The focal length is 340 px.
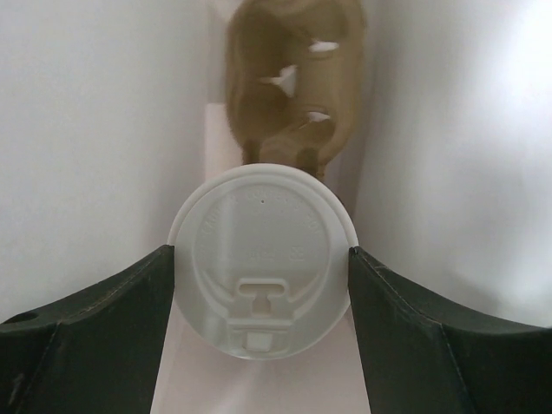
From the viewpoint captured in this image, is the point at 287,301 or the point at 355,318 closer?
the point at 355,318

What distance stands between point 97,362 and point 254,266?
0.251 ft

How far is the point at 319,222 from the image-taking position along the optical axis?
0.464 feet

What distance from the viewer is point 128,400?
0.095 m

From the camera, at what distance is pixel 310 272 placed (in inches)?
5.81

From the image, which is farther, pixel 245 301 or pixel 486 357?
pixel 245 301

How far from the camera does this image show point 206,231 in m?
0.143

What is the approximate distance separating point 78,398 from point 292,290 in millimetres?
93

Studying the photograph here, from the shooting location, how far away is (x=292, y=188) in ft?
0.449

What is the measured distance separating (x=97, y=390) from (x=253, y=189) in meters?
0.084

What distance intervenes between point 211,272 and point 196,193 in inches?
1.41

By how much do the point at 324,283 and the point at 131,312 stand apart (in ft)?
0.263

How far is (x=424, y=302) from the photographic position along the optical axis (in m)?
0.084

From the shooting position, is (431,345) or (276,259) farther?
(276,259)

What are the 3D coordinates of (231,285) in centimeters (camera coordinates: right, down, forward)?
(-2.0, 3.5, 15.0)

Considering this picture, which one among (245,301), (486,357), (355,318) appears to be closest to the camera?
(486,357)

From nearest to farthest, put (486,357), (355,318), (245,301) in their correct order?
1. (486,357)
2. (355,318)
3. (245,301)

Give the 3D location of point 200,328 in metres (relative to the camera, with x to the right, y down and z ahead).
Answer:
(-0.034, 0.055, 0.152)

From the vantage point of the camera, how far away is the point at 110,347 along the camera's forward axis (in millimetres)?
85

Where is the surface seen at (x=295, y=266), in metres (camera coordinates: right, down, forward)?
(0.008, 0.026, 0.147)

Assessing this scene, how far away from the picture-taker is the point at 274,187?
0.137m

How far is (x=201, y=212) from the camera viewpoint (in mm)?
140
